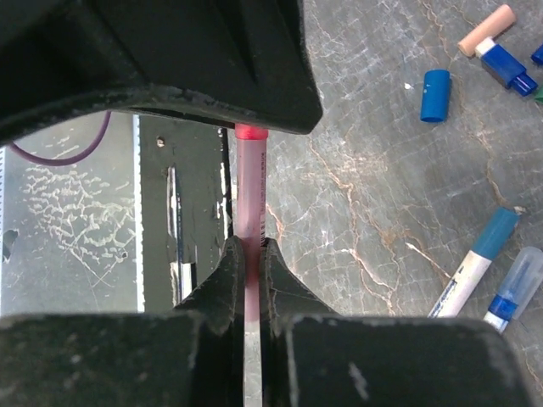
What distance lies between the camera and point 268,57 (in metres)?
0.108

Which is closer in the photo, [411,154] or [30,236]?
[411,154]

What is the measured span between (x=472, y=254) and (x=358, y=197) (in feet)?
0.270

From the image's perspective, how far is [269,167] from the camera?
314 millimetres

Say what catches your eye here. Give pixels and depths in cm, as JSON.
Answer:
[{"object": "lone blue cap", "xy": [436, 95], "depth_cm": 23.5}]

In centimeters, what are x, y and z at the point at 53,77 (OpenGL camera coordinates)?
(-3.8, 2.2, -6.1)

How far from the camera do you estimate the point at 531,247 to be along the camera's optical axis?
0.213 metres

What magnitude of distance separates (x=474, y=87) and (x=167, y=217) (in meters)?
0.285

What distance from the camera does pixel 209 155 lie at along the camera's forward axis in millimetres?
350

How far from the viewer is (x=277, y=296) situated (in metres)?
0.087

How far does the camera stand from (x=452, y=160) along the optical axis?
0.784 feet

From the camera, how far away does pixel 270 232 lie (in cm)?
30.9

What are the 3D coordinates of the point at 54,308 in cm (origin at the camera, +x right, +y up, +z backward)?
(-28.9, -13.9, -47.5)

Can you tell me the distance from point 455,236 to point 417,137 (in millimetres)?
70

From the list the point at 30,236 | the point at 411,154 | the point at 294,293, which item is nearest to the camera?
the point at 294,293

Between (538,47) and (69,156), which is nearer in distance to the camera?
(538,47)

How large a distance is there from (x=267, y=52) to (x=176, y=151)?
28.2 cm

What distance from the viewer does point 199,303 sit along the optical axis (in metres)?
0.082
